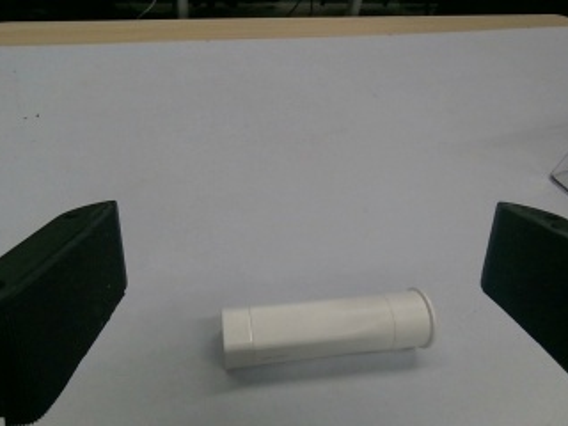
distance camera to the white cylinder seen at (x=329, y=327) (inches) ... 6.2
depth margin the surface at (x=251, y=89) over the surface at (x=515, y=378) (inches) ... 5.2
camera-nearest of the surface at (x=421, y=224) and the surface at (x=327, y=361) ... surface at (x=327, y=361)
the surface at (x=563, y=43) camera depth (inches) ... 18.6
measured depth of the surface at (x=496, y=105) (inches) ... 13.6
the surface at (x=229, y=247) distance from lens (inches) ... 8.1
